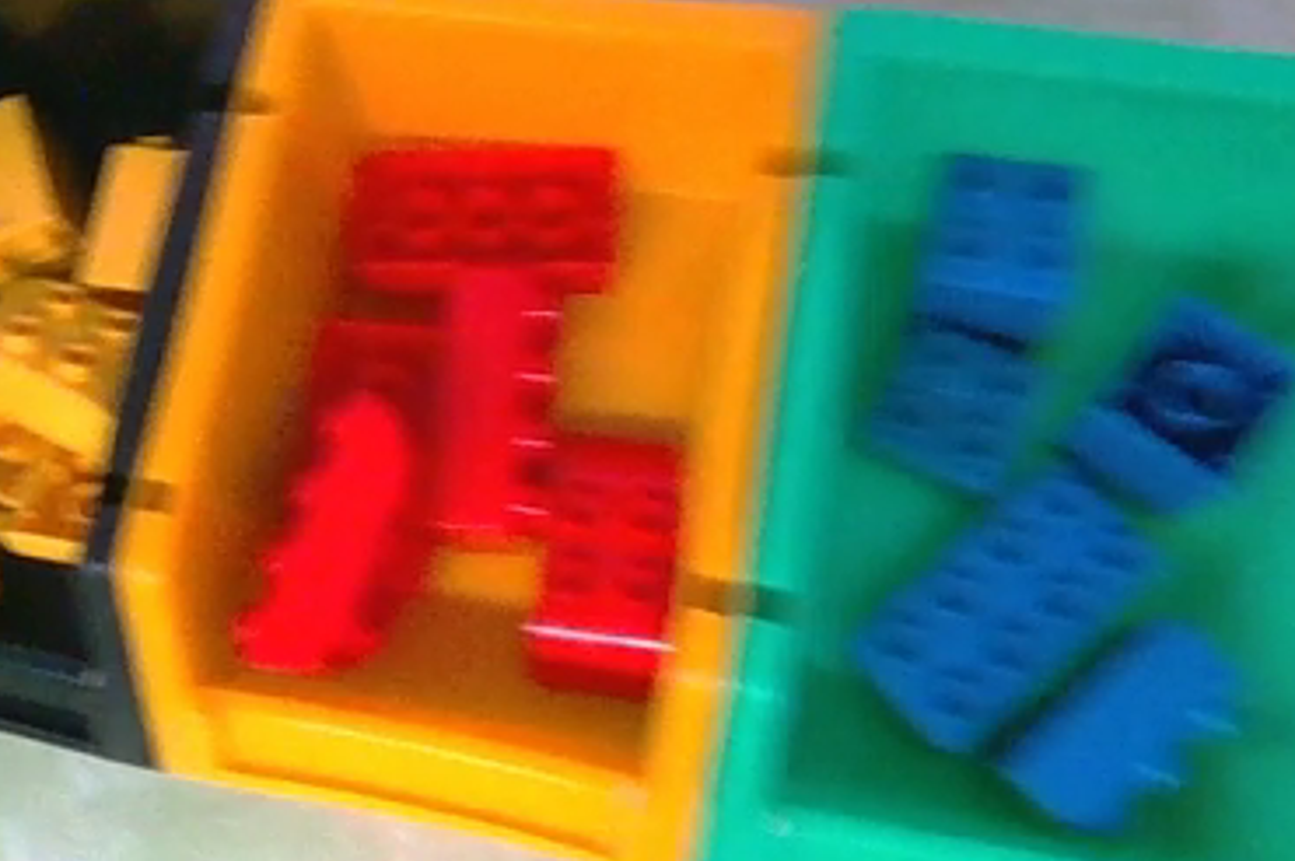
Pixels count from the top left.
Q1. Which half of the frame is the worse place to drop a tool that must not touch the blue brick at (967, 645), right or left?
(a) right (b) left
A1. a

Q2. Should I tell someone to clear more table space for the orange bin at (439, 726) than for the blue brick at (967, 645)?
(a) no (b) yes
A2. b

